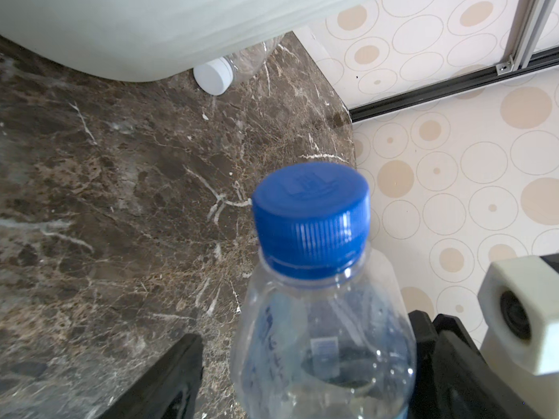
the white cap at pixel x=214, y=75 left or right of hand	left
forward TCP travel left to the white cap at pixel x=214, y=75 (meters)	0.20
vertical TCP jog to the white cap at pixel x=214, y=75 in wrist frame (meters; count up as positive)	0.07
